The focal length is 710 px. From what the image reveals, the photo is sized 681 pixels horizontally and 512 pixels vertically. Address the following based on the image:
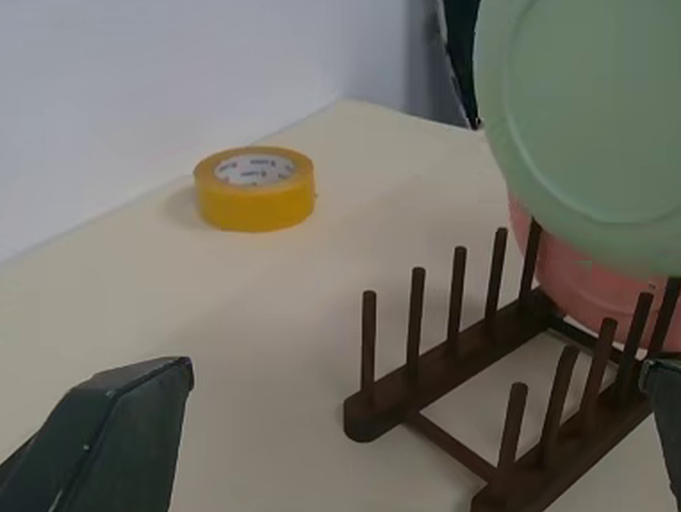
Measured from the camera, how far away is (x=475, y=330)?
0.428 meters

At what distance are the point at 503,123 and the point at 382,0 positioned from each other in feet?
1.938

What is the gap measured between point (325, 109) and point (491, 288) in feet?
1.485

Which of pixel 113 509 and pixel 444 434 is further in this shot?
pixel 444 434

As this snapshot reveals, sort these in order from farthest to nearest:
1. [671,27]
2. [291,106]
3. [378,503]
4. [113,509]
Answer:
[291,106] → [378,503] → [671,27] → [113,509]

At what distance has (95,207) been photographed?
2.041ft

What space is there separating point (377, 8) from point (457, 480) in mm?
650

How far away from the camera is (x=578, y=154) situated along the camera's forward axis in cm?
30.4

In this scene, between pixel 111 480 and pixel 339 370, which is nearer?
pixel 111 480

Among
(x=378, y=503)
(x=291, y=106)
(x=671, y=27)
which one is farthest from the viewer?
(x=291, y=106)

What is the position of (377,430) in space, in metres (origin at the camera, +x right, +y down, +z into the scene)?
(0.019, 0.095, 0.375)

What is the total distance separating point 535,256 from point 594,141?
4.88 inches

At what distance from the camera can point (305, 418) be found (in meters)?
0.392

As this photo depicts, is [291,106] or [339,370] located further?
[291,106]

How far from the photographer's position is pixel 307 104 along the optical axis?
0.807 metres

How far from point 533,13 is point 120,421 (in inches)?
10.51

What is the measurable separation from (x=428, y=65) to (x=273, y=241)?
0.484 m

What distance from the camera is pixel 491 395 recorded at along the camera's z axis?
0.404 m

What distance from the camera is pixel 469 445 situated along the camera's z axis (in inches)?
14.56

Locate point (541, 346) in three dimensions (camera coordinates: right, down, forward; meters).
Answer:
(0.128, 0.059, 0.445)

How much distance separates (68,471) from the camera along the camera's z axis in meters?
0.065

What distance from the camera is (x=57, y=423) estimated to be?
0.237 feet

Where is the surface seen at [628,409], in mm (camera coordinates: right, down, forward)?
(155, 83, 369)
